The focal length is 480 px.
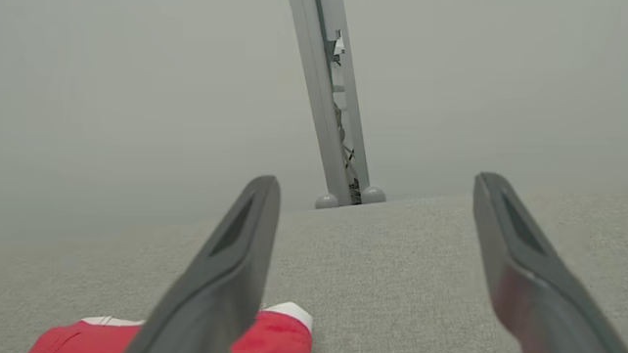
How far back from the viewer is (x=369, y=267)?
1.235 feet

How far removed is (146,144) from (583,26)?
67.9 centimetres

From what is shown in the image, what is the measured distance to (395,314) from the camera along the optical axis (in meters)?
0.32

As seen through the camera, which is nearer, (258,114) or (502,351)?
(502,351)

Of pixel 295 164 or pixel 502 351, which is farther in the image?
pixel 295 164

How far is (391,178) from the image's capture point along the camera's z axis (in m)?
0.78

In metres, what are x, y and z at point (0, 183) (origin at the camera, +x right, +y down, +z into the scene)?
(-0.510, 0.009, 0.847)

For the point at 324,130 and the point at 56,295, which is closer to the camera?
the point at 56,295

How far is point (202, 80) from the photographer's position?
2.417 feet

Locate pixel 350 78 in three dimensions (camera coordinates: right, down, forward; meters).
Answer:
(0.055, -0.148, 0.717)

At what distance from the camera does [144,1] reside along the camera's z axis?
0.70 m

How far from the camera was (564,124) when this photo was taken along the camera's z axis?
69.4 cm

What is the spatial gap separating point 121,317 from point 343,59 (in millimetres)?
467

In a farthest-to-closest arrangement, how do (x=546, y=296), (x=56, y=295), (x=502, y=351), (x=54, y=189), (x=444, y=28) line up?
(x=54, y=189) → (x=444, y=28) → (x=56, y=295) → (x=502, y=351) → (x=546, y=296)

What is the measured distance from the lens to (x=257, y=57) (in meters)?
0.71

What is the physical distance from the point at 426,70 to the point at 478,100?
9.1cm

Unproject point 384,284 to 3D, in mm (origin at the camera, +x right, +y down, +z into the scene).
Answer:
(52, 78, 353)

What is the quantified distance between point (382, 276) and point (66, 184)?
65.5cm

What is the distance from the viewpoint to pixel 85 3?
27.99 inches

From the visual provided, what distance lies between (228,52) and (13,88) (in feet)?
1.11

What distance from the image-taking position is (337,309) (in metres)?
0.34

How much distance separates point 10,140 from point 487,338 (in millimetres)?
800

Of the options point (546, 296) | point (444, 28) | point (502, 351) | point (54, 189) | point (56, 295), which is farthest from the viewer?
point (54, 189)
